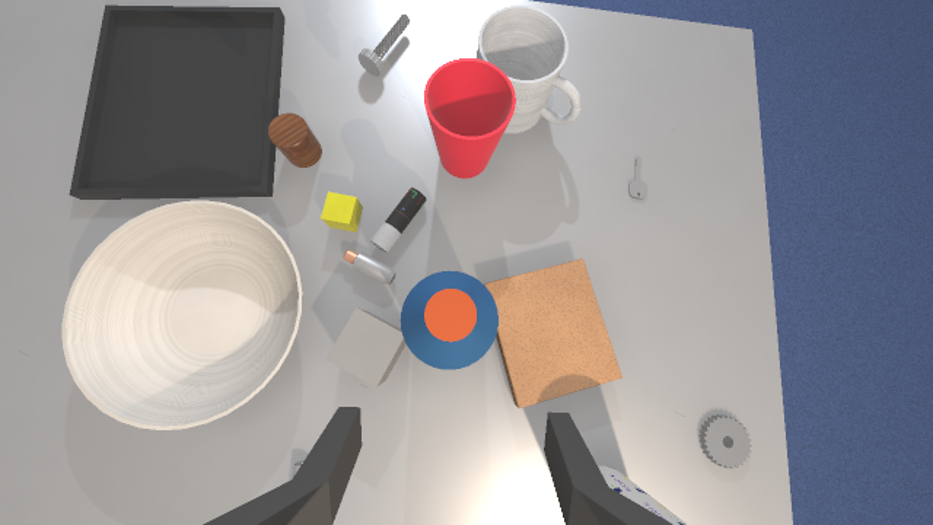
<question>Is the bowl at 181,315 left or right of the gripper, and by how much? Answer in mm. Use a full sentence.</question>
<answer>With respect to the gripper tips, the lateral displacement of the bowl at 181,315 is 270 mm to the left.</answer>
<question>On which side, left or right, of the fingers is the cube at 368,347? Use a full sentence.</question>
<answer>Measured against the claw, the cube at 368,347 lies left.</answer>
<question>For a student exercise: find the displacement, in the gripper frame, from the fingertips to the cup at 468,111. Answer in mm. Use a full sentence.</question>
<answer>To land the fingertips on the cup at 468,111, translate the gripper 8 mm to the right, 137 mm up and 301 mm forward.</answer>
<question>how far should the hand go to the side and up or down to be in front of the battery at 398,220
Answer in mm. Use a full sentence.</question>
<answer>Pointing the fingers straight at the battery at 398,220 calls for a shift of 62 mm to the left and 29 mm up.</answer>
